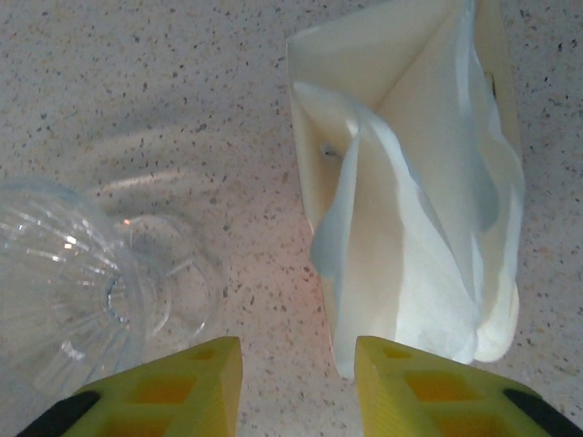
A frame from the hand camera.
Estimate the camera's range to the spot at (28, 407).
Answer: About 21.2 centimetres.
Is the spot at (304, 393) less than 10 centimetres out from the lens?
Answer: No.
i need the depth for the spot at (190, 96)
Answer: About 21.2 centimetres.
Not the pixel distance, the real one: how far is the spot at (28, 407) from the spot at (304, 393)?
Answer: About 16.8 centimetres.
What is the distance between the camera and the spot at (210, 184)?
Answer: About 20.6 centimetres.
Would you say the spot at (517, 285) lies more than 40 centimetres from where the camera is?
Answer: No.
